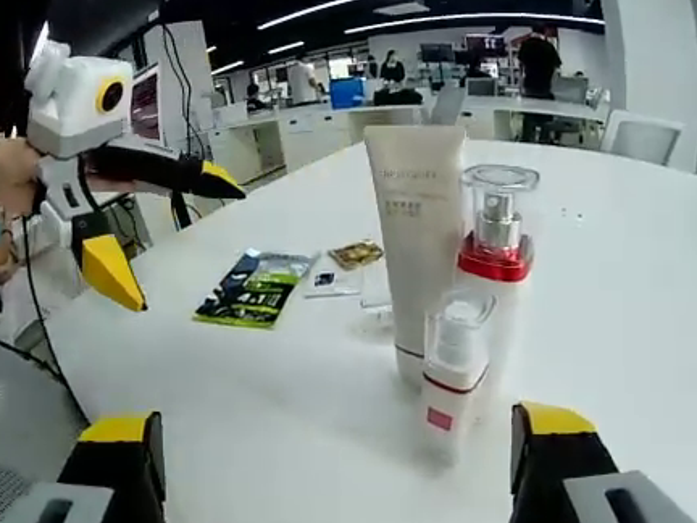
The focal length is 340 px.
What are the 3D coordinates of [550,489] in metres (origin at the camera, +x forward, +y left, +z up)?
(0.054, -0.047, -0.052)

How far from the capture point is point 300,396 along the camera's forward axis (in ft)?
0.850

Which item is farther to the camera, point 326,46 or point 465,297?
point 326,46

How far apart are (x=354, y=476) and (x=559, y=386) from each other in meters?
0.171

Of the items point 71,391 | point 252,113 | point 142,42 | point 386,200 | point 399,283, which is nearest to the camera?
point 386,200

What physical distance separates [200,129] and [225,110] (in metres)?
0.421

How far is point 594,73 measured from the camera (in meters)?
4.015

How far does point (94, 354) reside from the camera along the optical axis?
32.6 centimetres

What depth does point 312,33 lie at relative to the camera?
493.8 centimetres

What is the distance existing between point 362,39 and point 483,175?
6.240m

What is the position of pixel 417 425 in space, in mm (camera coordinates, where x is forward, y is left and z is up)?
(221, -50, -117)

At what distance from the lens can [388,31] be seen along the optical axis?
16.375 feet

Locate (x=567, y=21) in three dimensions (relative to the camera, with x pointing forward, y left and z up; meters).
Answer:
(3.870, -3.824, 4.134)

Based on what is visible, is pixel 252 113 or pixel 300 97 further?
pixel 300 97

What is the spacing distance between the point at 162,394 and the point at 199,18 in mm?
5619

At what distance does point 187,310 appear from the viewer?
38.9 centimetres

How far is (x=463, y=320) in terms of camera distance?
0.137 m

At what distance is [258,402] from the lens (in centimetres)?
25.6

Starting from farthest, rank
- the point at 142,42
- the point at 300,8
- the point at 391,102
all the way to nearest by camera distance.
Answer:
the point at 300,8, the point at 391,102, the point at 142,42

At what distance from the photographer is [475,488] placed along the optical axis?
16.8cm

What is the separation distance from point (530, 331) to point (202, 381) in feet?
1.006

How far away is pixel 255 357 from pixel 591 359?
1.009ft

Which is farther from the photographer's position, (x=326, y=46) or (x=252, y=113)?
(x=326, y=46)
